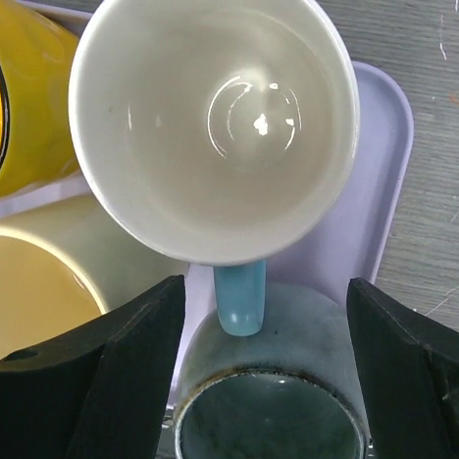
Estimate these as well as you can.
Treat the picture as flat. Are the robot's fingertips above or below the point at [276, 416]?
The robot's fingertips appear above the point at [276, 416] in the picture.
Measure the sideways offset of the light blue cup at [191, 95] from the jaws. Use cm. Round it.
To be in line with the light blue cup at [191, 95], the fingertips should slide 3cm to the left.
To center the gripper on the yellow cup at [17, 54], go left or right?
The yellow cup at [17, 54] is positioned to the gripper's left.
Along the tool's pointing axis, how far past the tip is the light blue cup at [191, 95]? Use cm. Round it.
Along where the gripper points, the separation between its tips and the light blue cup at [191, 95] is 7cm.
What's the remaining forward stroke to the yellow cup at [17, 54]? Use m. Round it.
For the fingertips to be even with the yellow cup at [17, 54], the arm must advance 0.05m.
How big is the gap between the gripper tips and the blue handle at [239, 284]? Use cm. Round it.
The gap from the gripper tips to the blue handle at [239, 284] is around 2cm.
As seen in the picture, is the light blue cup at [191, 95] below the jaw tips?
No.
